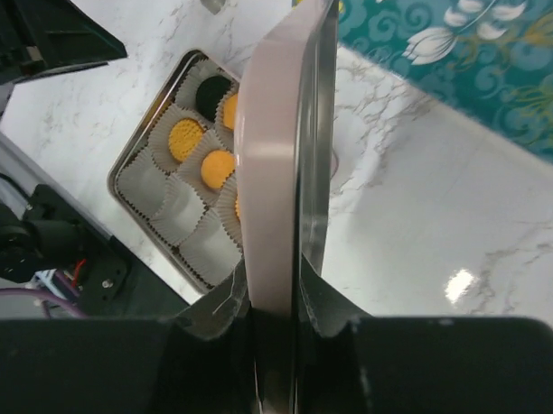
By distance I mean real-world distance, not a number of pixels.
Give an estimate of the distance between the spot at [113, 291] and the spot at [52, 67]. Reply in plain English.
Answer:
The distance of the spot at [113, 291] from the spot at [52, 67] is about 0.276 m.
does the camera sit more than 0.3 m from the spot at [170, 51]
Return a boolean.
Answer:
True
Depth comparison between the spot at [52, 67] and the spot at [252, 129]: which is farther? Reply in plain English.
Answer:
Comparing the spot at [52, 67] with the spot at [252, 129], the object at greater depth is the spot at [52, 67].
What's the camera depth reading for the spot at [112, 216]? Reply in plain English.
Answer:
The z-distance from the camera to the spot at [112, 216] is 0.453 m.
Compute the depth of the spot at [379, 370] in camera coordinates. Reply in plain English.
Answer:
The spot at [379, 370] sits 0.031 m from the camera.
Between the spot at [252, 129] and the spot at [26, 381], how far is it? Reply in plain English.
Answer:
In the real scene, the spot at [26, 381] and the spot at [252, 129] are separated by 0.051 m, point to point.
